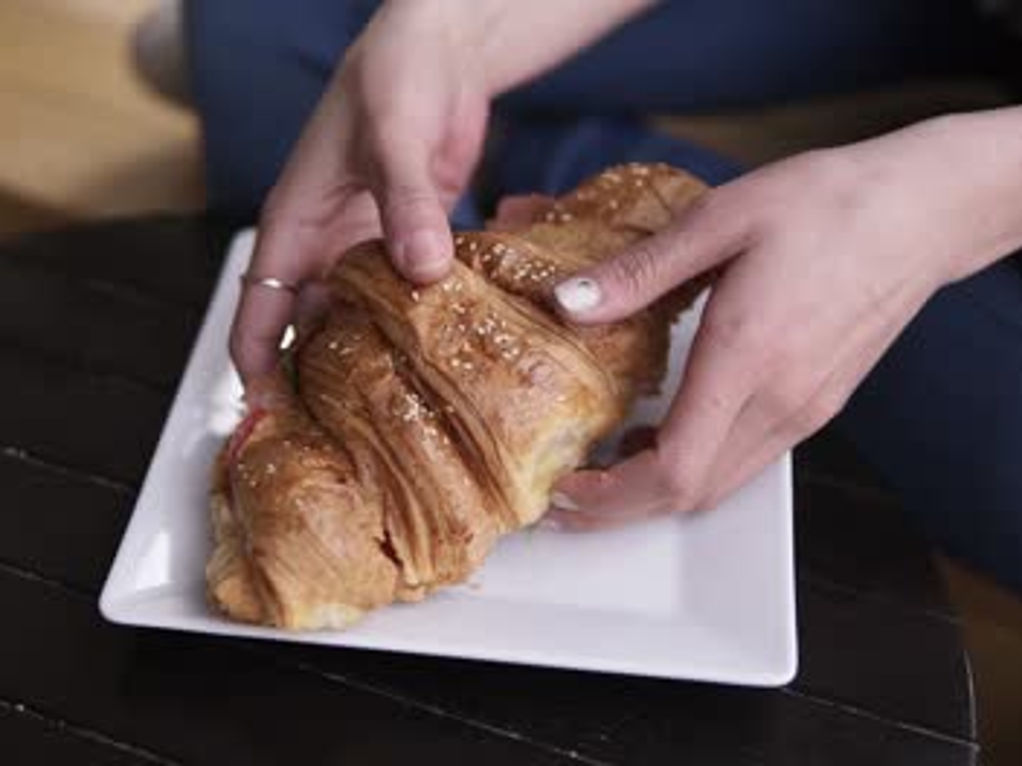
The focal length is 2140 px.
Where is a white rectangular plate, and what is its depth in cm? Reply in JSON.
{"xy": [524, 581], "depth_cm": 66.9}
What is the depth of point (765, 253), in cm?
65.7
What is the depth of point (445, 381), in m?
0.641
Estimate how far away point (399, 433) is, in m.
0.641
